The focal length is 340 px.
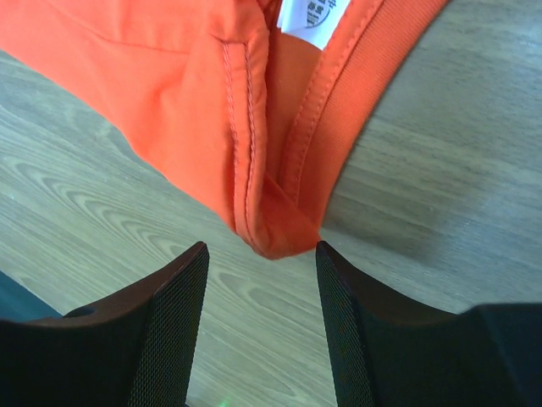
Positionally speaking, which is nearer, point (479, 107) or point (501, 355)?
point (501, 355)

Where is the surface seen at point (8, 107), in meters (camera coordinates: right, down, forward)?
(-0.204, -0.076, 0.256)

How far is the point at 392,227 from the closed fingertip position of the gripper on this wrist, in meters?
0.061

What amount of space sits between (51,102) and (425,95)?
0.780ft

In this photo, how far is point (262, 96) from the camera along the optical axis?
128 millimetres

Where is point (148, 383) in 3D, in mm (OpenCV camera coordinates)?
(-31, 44, 81)

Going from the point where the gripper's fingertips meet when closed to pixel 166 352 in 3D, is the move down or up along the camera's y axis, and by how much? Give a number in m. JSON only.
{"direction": "down", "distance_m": 0.022}

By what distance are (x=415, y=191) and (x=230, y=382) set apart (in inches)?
8.79

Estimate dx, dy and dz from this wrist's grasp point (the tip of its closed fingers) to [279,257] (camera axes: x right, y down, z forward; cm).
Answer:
(0.8, 0.5, 0.6)

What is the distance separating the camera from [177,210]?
0.708ft

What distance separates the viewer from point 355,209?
15.8 cm

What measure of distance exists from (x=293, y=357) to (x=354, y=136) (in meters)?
0.156

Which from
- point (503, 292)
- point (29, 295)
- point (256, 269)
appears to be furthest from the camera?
point (29, 295)

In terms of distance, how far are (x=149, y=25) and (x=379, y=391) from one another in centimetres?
17.0

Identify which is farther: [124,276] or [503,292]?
[124,276]

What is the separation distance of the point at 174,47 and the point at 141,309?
124 millimetres

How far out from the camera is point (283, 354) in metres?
0.228

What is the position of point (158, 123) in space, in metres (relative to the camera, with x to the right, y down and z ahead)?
(-0.059, -0.042, 0.172)

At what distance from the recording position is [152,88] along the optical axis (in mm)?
167

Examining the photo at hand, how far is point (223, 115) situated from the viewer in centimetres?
13.3

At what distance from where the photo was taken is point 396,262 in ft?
0.523

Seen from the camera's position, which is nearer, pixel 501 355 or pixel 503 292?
pixel 501 355

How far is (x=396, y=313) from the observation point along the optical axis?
0.072 meters

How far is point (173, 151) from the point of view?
16.5cm

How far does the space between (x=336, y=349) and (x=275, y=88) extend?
106 mm

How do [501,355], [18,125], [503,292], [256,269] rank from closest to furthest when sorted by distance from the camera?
[501,355] < [503,292] < [256,269] < [18,125]

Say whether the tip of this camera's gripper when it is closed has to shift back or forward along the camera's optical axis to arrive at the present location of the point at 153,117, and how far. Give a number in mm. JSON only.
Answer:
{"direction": "forward", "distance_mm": 24}
